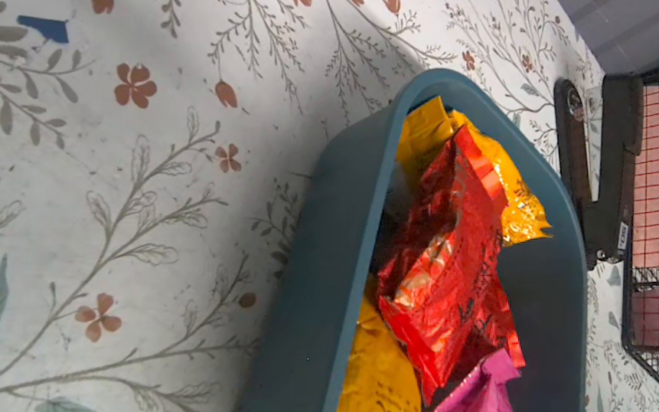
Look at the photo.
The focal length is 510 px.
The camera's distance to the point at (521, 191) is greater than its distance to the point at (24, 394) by 10.2 centimetres.
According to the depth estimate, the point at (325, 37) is 26.1 centimetres from the camera.
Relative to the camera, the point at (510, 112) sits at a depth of 38.0 centimetres.
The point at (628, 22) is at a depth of 51.7 centimetres.
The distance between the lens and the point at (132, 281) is 18.2 centimetres.
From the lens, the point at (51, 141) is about 17.1 centimetres away.
